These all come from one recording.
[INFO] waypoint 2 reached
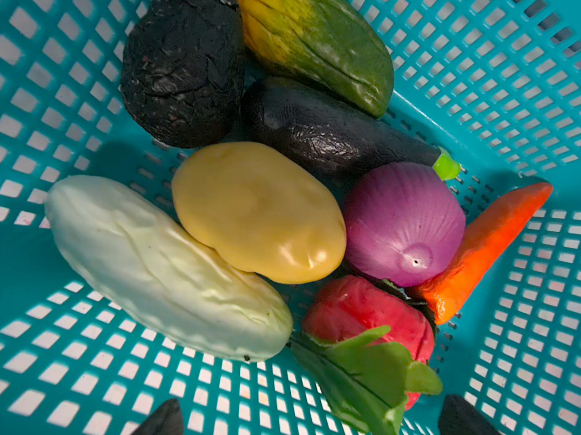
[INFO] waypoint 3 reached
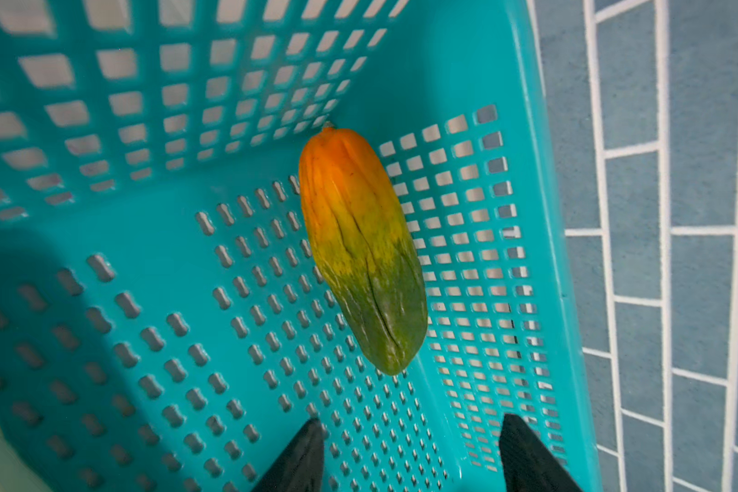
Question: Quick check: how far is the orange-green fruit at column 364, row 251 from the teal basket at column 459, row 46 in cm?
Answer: 9.0 centimeters

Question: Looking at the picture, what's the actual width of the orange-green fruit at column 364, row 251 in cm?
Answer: 4.9 centimeters

